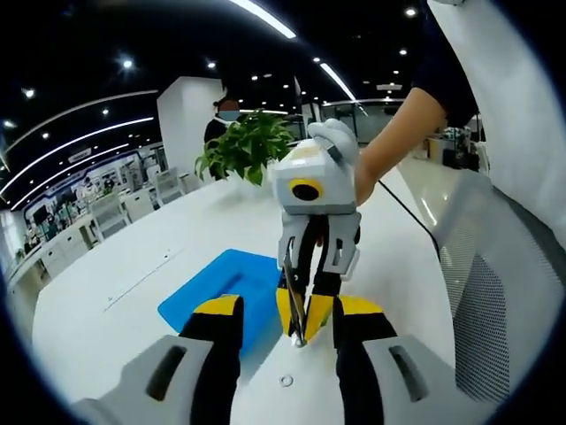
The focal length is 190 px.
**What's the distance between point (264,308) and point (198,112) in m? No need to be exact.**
3.6

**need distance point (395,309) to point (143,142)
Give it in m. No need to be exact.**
6.4

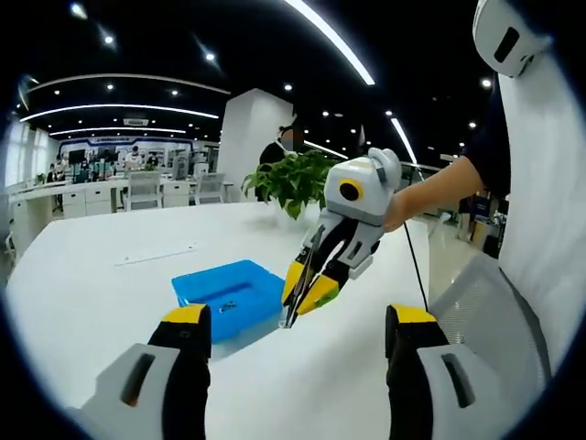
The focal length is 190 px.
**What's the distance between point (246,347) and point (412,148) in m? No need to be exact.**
5.9

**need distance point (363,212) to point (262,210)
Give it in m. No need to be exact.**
1.0

